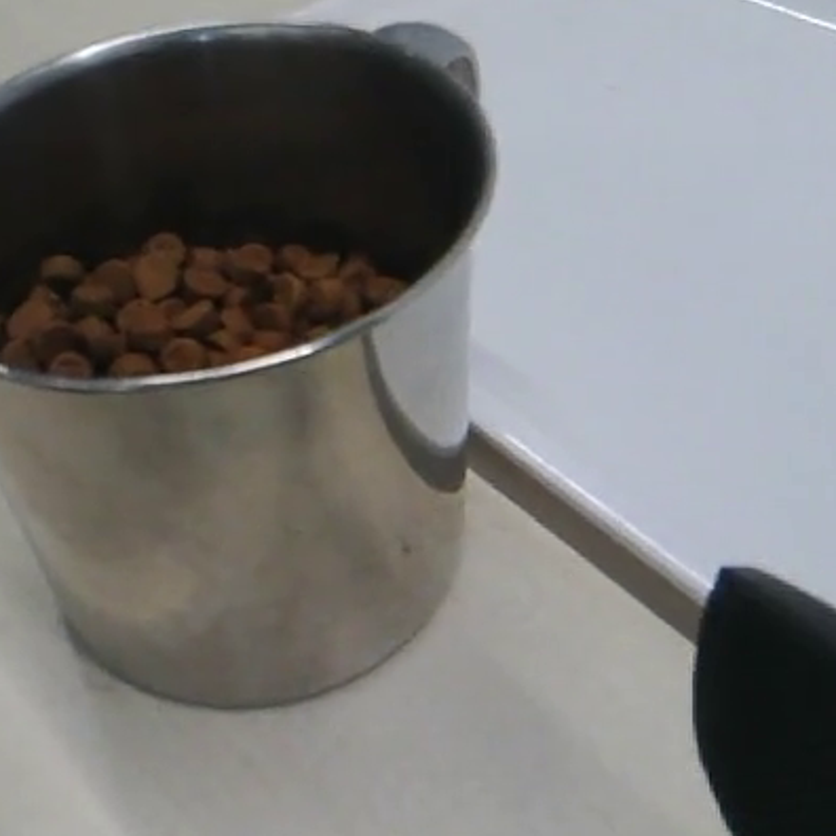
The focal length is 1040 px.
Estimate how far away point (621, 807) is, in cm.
15.3
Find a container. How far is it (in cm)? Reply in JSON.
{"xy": [245, 526], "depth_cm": 13.4}
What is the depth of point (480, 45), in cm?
30.8
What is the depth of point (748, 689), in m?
0.11
